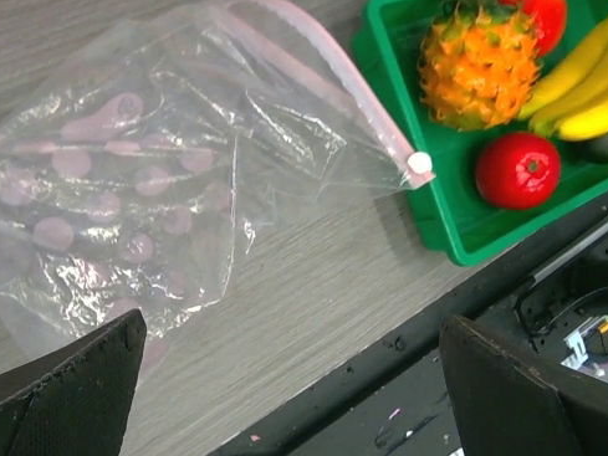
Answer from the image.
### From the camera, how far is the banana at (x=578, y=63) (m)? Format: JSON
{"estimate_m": 0.482}

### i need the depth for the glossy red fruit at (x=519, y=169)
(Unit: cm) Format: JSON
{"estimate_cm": 45.3}

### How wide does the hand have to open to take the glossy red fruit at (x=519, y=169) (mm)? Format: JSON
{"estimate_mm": 76}

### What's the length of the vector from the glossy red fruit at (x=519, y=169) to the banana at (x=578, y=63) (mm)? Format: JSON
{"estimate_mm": 137}

